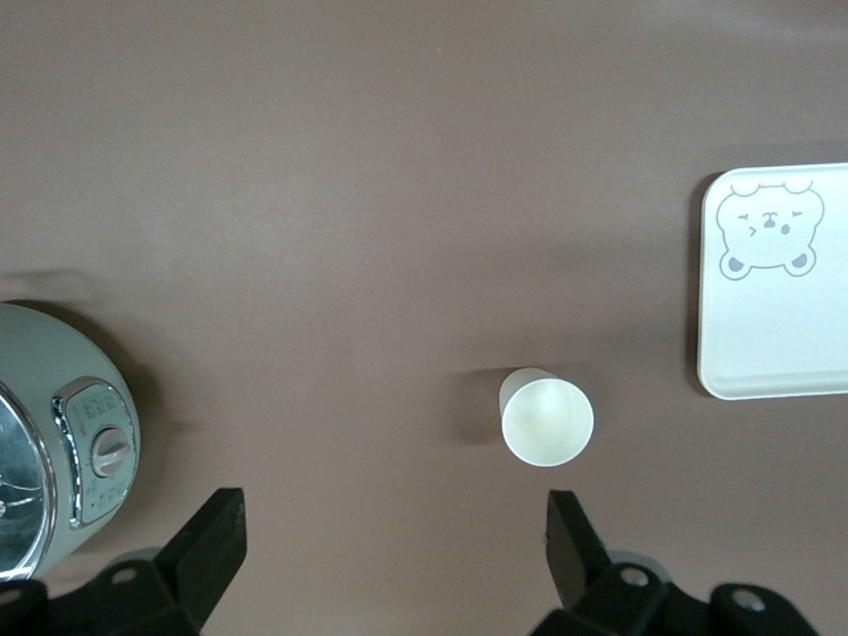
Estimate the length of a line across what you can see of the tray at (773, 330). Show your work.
Physical size ≈ 22.2 cm
Edges: (773, 167), (773, 396)
Size in the image = 396 - 167 = 229 px
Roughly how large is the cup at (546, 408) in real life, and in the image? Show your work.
Physical size ≈ 7.9 cm
Edges: (546, 372), (546, 465)
Size in the image = 465 - 372 = 93 px
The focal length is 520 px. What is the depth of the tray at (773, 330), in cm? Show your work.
Depth = focal length · physical size / size in the image = 520 · 22.2 / 229 = 50.4 cm
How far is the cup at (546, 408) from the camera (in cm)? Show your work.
Depth = focal length · physical size / size in the image = 520 · 7.9 / 93 = 44.2 cm
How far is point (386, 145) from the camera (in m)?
0.472
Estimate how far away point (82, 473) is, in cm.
39.8
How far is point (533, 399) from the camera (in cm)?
44.3
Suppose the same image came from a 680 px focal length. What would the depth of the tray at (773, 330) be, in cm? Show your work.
Depth = focal length · physical size / size in the image = 680 · 22.2 / 229 = 65.9 cm
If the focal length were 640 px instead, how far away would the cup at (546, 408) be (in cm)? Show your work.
Depth = focal length · physical size / size in the image = 640 · 7.9 / 93 = 54.4 cm
